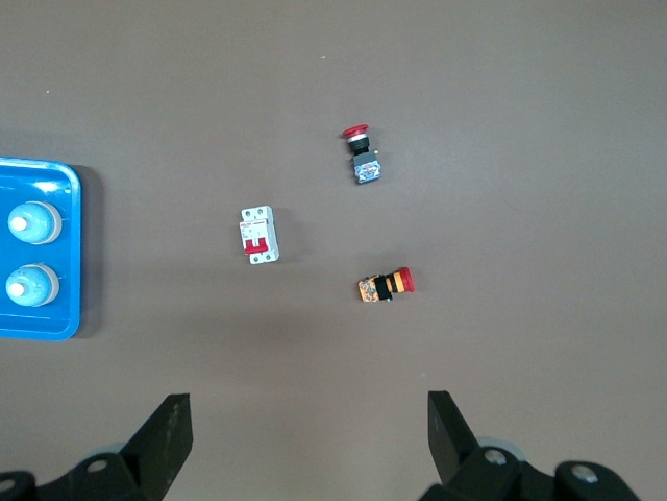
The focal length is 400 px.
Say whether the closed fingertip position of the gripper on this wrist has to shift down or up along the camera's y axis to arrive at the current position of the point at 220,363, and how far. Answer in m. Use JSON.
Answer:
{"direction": "down", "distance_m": 0.114}

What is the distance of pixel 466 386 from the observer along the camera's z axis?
0.624 meters

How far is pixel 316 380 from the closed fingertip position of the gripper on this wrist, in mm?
485

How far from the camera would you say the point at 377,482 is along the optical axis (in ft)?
2.116

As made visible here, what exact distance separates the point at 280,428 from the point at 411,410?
0.208 metres

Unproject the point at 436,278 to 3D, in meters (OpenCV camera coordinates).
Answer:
(0.151, 0.039, 0.606)

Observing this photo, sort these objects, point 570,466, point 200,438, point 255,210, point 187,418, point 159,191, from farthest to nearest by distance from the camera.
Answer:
1. point 200,438
2. point 159,191
3. point 255,210
4. point 187,418
5. point 570,466

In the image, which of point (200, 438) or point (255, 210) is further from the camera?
point (200, 438)

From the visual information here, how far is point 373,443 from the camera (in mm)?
637

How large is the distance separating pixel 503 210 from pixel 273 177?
13.49 inches

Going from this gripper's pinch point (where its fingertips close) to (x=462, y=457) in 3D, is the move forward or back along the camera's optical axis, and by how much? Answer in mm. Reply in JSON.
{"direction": "back", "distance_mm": 51}

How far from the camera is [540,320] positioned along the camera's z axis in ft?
2.003

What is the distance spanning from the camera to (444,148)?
0.585 m

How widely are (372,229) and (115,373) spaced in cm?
46.3

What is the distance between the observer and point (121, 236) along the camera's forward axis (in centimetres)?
60.8

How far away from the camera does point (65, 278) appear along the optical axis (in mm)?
614

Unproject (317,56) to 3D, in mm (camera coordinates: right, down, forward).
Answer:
(-26, -279, 574)

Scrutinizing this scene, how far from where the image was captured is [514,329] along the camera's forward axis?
2.010 feet

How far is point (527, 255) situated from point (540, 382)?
0.660 feet

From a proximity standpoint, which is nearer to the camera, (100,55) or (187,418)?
(187,418)

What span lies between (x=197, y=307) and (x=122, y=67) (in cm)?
36.8

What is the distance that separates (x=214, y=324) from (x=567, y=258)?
54.4 centimetres

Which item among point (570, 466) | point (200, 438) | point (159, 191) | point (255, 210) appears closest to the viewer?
point (570, 466)

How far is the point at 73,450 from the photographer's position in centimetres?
64.8

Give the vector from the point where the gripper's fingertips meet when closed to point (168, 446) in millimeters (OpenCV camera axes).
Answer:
(-43, 3, -35)

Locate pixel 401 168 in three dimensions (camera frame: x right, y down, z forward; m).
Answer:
(0.096, -0.122, 0.589)

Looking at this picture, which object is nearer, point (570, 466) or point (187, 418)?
point (570, 466)
